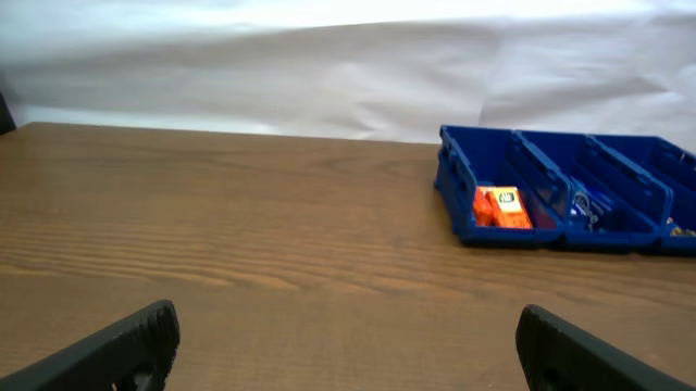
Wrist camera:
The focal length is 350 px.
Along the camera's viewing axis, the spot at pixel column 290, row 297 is 12.4 inches out.
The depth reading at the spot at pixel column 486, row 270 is 13.9 inches.
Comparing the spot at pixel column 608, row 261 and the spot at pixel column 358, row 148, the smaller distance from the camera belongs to the spot at pixel column 608, row 261.
